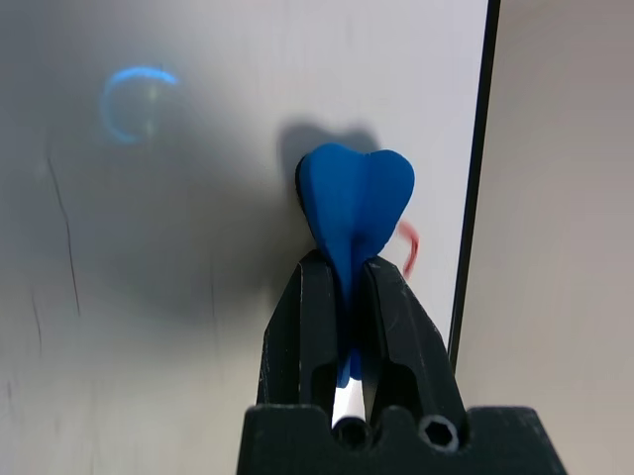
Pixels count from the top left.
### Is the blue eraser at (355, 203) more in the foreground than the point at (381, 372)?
no

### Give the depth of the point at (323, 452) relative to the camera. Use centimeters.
about 6.0cm

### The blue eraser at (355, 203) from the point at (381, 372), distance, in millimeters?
about 54mm

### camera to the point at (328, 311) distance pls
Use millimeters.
about 92mm

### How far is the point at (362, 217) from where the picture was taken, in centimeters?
about 12.0cm

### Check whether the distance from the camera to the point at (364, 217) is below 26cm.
yes

